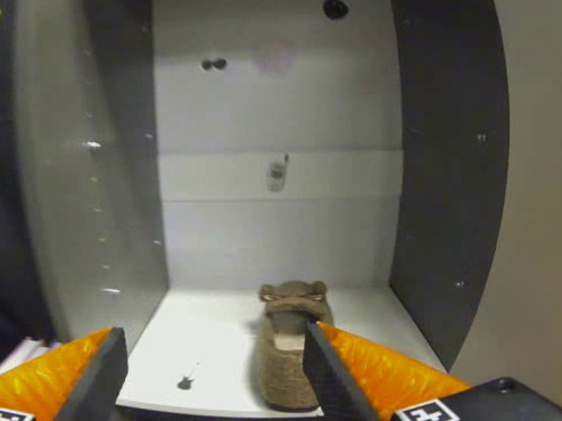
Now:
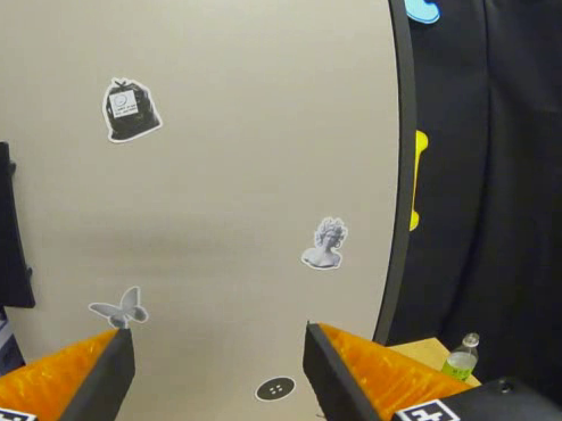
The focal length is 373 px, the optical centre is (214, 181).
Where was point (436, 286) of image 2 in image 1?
hidden
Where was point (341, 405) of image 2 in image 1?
on the gripper
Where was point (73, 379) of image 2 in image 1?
on the gripper
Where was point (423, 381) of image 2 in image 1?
on the gripper
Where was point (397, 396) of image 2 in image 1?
on the gripper
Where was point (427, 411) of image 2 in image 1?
on the gripper
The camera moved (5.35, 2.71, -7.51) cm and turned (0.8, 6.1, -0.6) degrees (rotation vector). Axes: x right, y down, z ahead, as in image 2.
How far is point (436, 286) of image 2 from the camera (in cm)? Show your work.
Same point in image 1: hidden, so can't triangulate
Depth by eye ≈ 91.6 cm
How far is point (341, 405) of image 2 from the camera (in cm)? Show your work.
Same point in image 1: it moves with the camera, so can't triangulate
Depth by eye ≈ 9.3 cm
